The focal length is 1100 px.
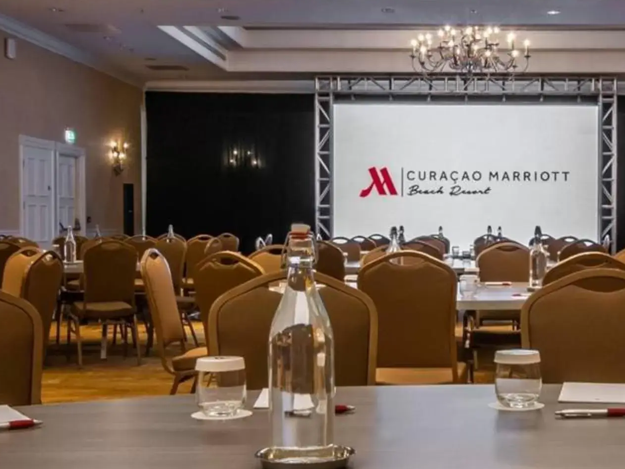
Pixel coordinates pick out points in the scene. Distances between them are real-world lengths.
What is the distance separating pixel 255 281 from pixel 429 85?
564 inches

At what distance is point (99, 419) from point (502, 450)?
2.32ft

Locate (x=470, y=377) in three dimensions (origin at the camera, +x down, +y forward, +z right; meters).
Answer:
(0.61, 4.73, 0.68)

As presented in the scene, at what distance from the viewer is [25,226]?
1367 cm

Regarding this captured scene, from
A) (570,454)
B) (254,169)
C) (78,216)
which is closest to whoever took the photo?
(570,454)

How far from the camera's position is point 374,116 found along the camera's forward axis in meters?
17.4

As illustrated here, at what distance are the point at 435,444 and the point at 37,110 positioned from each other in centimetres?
1305

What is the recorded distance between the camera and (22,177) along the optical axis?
44.1 feet

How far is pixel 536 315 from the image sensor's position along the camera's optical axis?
2.78 m

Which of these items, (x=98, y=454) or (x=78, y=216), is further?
(x=78, y=216)

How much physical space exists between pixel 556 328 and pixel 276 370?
1449 mm

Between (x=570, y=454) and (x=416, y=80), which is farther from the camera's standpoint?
(x=416, y=80)

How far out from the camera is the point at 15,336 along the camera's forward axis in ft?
8.24

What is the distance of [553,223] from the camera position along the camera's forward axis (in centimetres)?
1709

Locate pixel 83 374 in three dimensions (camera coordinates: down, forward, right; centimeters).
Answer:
(95, 784, -155)

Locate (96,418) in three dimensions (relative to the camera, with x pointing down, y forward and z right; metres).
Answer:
(0.30, 1.91, -0.35)

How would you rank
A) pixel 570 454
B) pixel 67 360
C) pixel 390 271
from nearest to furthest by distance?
pixel 570 454
pixel 390 271
pixel 67 360

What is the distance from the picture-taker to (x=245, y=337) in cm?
288

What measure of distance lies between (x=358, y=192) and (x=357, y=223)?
18.9 inches

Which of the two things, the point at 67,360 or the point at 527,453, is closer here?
the point at 527,453

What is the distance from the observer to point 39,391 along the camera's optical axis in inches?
95.1

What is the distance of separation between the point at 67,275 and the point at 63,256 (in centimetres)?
69

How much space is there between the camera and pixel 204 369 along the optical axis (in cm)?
191
